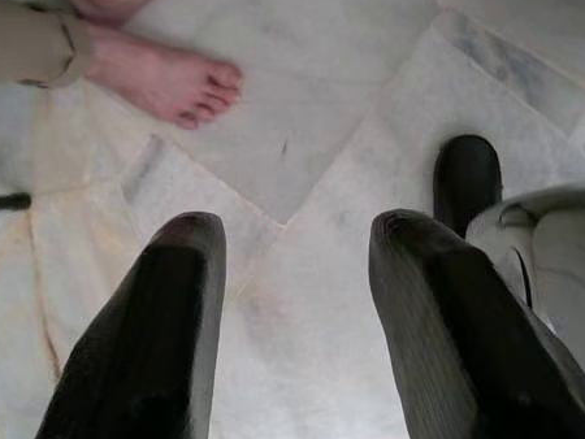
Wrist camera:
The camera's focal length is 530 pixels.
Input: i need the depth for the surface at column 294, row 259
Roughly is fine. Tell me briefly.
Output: About 66 cm from the camera.
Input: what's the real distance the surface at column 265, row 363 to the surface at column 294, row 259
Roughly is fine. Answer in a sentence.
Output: It's about 14 cm.
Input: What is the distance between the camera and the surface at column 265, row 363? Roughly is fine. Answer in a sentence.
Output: I'd estimate 68 cm.
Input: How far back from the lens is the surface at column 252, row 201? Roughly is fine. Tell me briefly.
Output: About 66 cm.
